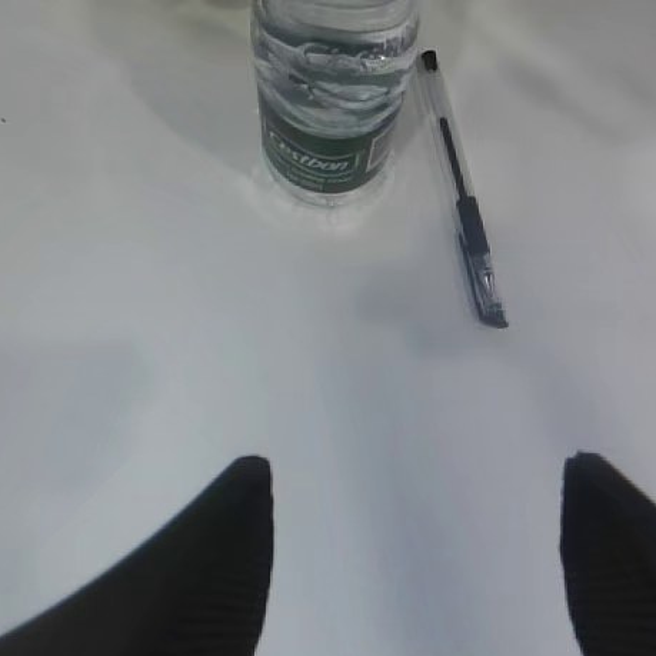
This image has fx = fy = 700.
[request] Does the end effector need a leftward or rightward shift to align with the bottle at column 332, row 86?
[reply] left
[request] how much further forward from the jaw tips to the bottle at column 332, row 86
Measure in centimetres.
[reply] 15.7
[request] How far do you have to raise or lower the gripper, in its own frame, to point straight at the bottle at column 332, row 86? Measure in centimetres. Use signs: + is down.
[reply] -6.1
